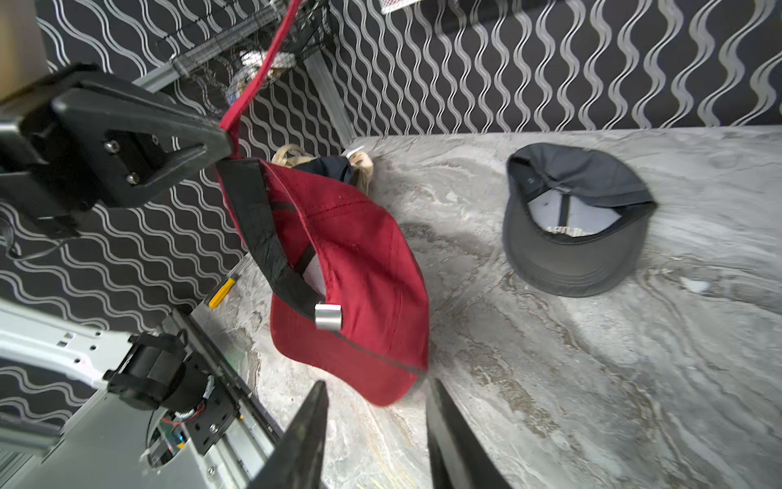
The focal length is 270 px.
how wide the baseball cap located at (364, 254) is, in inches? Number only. 5.6
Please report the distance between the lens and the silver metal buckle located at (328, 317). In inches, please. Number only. 9.3
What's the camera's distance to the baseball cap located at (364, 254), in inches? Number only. 10.2
